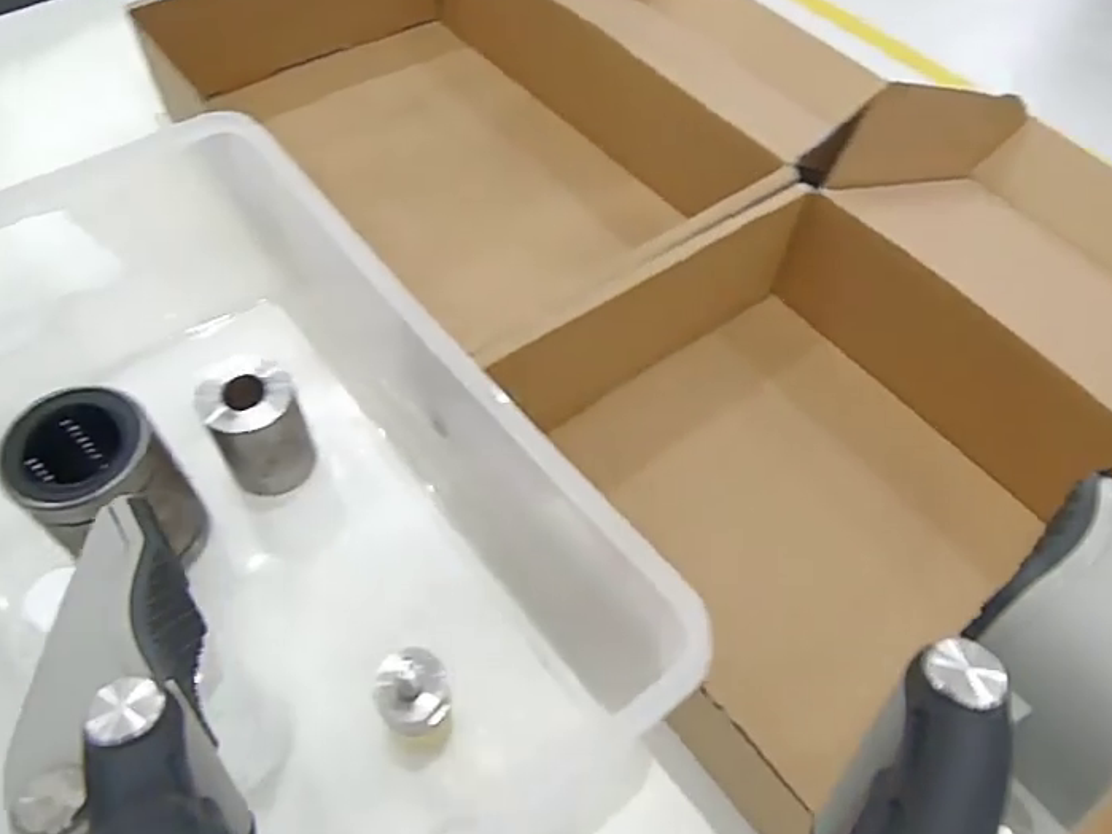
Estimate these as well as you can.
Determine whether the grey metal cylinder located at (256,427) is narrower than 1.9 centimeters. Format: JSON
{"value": false}
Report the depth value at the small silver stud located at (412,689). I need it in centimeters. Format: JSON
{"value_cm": 24.9}
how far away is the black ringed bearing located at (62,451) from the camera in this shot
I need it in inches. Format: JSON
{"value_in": 10.9}
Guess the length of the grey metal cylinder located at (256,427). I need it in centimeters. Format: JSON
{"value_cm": 5.7}
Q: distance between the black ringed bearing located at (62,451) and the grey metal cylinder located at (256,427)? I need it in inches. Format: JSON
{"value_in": 2.7}
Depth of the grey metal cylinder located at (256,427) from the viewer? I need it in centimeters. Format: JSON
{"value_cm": 29.6}
